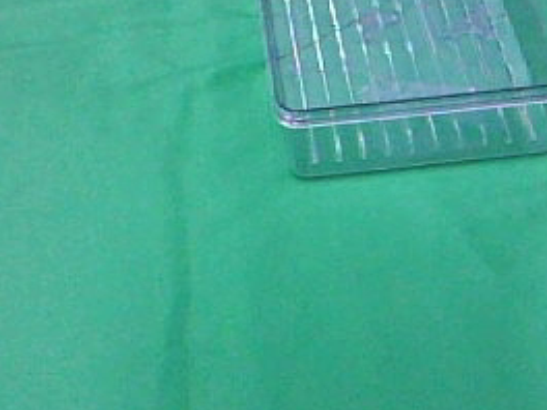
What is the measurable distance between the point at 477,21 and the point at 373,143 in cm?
10.8

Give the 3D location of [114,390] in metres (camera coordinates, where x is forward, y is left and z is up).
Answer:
(0.393, 0.060, -0.069)

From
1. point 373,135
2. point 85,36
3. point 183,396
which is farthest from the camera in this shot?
point 85,36

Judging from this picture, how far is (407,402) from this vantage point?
0.386 metres

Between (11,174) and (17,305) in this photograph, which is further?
(11,174)

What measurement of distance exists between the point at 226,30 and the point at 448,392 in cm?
21.4

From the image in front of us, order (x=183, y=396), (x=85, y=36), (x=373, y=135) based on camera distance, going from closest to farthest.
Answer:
(x=183, y=396) → (x=373, y=135) → (x=85, y=36)

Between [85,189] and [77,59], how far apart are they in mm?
80

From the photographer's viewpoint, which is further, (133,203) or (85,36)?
(85,36)

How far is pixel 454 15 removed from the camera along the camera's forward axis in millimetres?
505

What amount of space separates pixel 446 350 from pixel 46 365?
15.4 centimetres

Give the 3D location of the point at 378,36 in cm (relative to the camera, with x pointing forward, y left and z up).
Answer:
(49.8, -5.2, 8.3)

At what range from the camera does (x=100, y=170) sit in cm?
45.5

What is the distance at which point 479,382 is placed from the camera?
1.280ft

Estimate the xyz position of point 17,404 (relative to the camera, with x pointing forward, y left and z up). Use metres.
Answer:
(0.392, 0.095, -0.074)

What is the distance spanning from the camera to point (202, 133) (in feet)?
1.526

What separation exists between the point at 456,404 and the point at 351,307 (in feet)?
0.183

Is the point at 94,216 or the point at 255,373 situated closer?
the point at 255,373

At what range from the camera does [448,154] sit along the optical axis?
44.6 cm

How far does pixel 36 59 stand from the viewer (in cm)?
49.7

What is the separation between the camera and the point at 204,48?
1.633ft

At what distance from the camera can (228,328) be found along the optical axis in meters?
0.407

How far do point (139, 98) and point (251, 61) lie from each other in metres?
0.057
